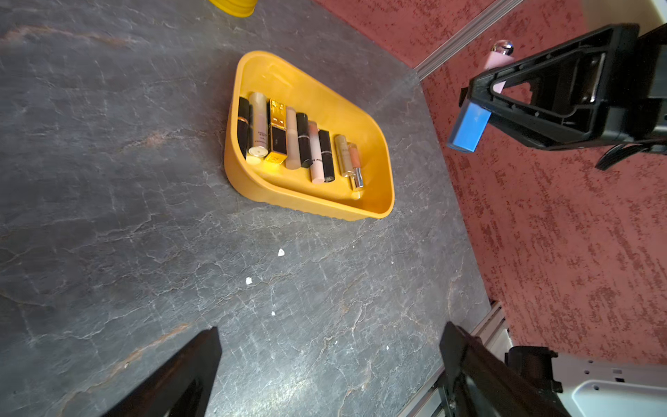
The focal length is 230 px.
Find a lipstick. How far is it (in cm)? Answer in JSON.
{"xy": [325, 142], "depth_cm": 36.1}
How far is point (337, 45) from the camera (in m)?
0.508
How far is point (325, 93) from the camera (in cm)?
33.0
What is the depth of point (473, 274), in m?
0.630
